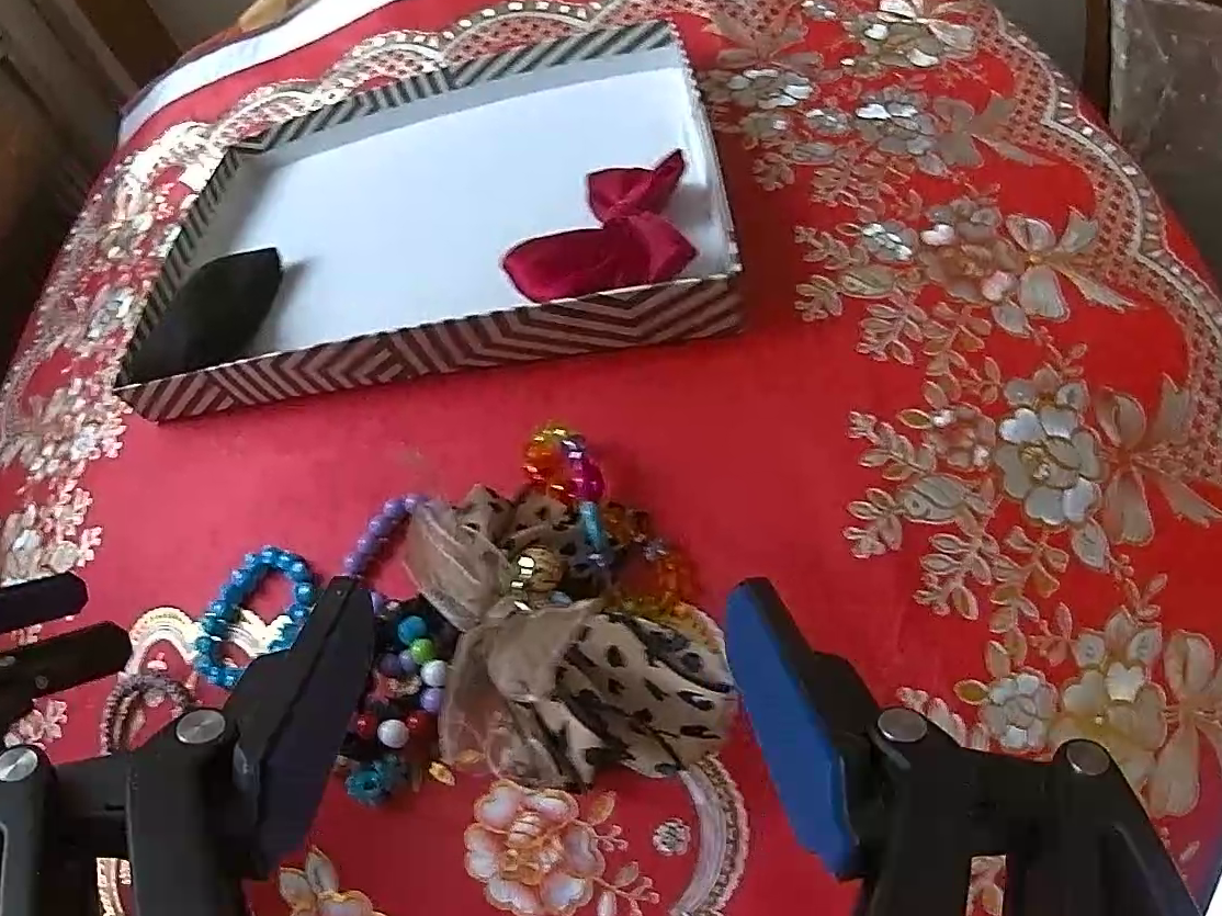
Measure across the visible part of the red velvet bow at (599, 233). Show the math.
Real span ≈ 7.2 cm
Edge pixels: (502, 259), (664, 217)
Span in pixels = √((664 − 502)² + (259 − 217)²) = 167 px
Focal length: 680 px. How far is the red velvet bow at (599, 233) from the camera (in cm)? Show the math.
Depth = focal length × real span / span in pixels = 680 × 7.2 / 167 = 29.3 cm
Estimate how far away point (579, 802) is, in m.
0.196
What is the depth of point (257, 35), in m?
0.503
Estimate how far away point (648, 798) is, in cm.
19.1
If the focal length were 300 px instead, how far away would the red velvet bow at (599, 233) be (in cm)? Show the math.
Depth = focal length × real span / span in pixels = 300 × 7.2 / 167 = 12.9 cm
